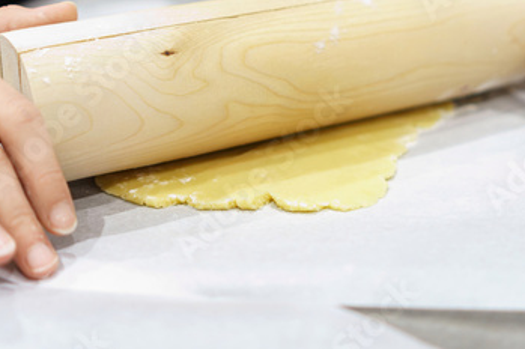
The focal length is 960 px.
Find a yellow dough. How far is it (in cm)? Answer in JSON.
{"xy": [283, 170], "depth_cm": 42.4}
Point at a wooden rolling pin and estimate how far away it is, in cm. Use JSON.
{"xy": [271, 63], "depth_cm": 41.5}
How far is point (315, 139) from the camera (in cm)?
45.0
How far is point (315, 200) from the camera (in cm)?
40.3
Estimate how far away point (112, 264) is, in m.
0.370
